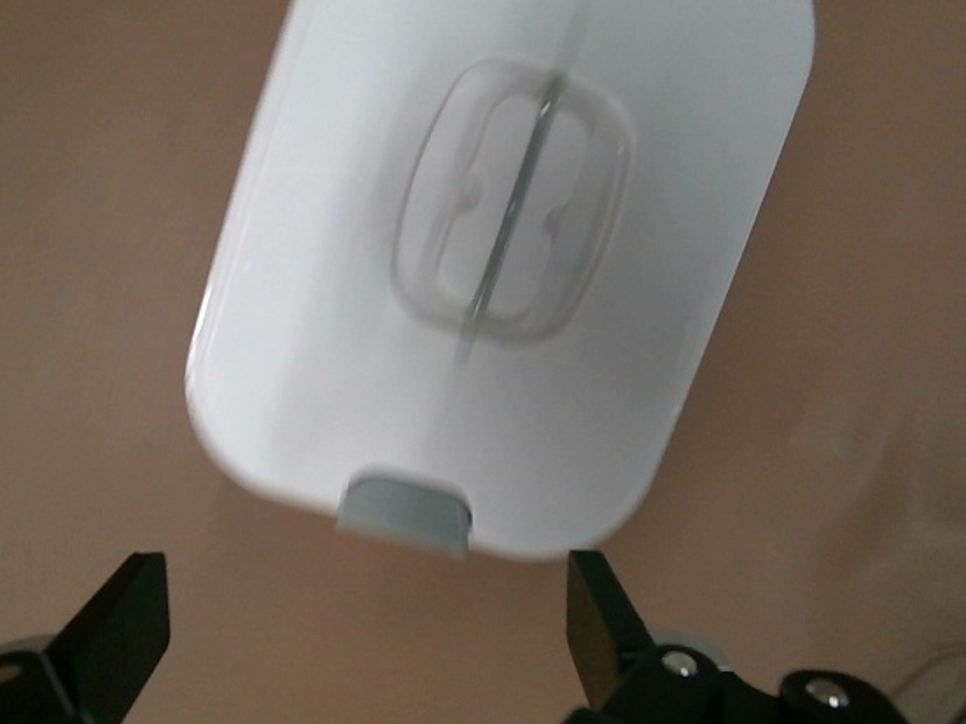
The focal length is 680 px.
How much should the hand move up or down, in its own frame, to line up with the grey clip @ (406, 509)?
4.6cm down
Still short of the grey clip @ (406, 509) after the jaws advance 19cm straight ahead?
no
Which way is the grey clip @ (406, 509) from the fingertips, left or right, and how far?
0.8cm to the right
